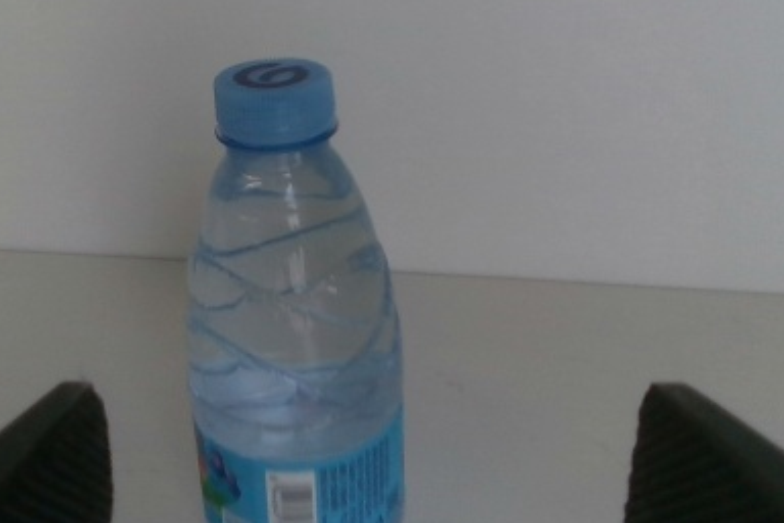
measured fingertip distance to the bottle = 133mm
